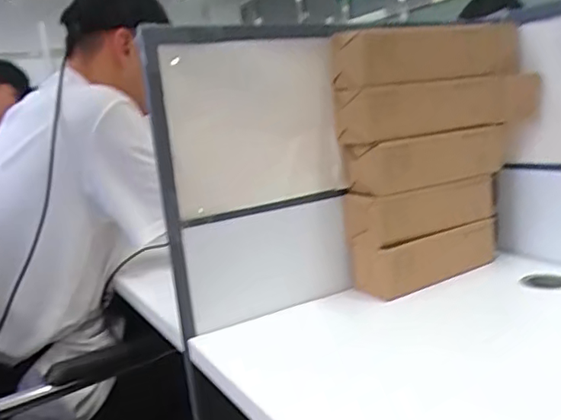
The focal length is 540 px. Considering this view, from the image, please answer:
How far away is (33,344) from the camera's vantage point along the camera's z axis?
3.004ft

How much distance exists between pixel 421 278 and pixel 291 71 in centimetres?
32.1

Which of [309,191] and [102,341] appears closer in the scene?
[309,191]

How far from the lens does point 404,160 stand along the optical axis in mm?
667

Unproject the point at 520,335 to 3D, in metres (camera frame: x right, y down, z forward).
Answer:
(0.304, 0.160, 0.684)

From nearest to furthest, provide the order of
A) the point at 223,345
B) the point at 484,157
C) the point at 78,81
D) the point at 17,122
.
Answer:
1. the point at 223,345
2. the point at 484,157
3. the point at 17,122
4. the point at 78,81

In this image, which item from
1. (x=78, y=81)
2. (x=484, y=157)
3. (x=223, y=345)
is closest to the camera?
(x=223, y=345)

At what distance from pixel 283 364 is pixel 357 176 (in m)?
0.26

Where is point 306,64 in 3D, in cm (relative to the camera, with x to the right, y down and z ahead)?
(3.4, -19.0, 70.1)

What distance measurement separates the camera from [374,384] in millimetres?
701

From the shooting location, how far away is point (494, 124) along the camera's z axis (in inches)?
29.92

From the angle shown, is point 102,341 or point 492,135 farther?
point 102,341

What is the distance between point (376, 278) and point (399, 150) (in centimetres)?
16.5

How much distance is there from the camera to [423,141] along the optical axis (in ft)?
2.24

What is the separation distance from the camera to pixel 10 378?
910 mm

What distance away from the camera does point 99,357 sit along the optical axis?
88.0 centimetres

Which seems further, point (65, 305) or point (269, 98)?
point (65, 305)

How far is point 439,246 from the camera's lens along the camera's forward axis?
0.73 metres

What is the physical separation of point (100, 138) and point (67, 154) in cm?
10.5

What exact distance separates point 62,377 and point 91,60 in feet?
2.12

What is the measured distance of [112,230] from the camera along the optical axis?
3.175 ft

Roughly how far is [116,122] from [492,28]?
0.58 metres

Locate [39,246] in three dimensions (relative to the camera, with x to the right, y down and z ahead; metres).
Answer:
(-0.438, 0.067, 0.980)
